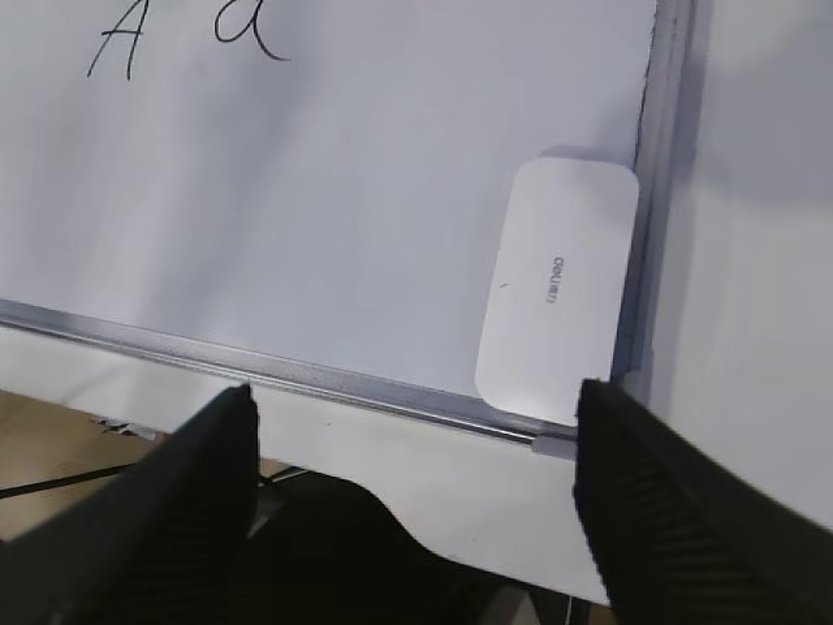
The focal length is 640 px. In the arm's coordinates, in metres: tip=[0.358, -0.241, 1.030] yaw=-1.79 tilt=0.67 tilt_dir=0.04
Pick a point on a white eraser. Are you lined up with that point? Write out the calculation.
White eraser: pixel (548, 339)
Where the gripper would land if it went straight down: (488, 425)
Offset right in the image ≈ 0.032 m
Offset up in the image ≈ 0.040 m
Image right, in the arm's axes = (cos(yaw), sin(yaw)) = (cos(-1.79), sin(-1.79)) = (-0.217, -0.976)
Image up, in the arm's axes = (-sin(yaw), cos(yaw)) = (0.976, -0.217)
Move = offset right × image right + offset up × image up = 0.032 × (-0.217, -0.976) + 0.040 × (0.976, -0.217) = (0.032, -0.040) m
Goal = tip + move = (0.358, -0.241) + (0.032, -0.040) = (0.390, -0.281) m
Distance to move = √(0.032² + (-0.040)²) = 0.051 m
Lined up (within 0.02 m)? 0.051 ≥ 0.02, so no
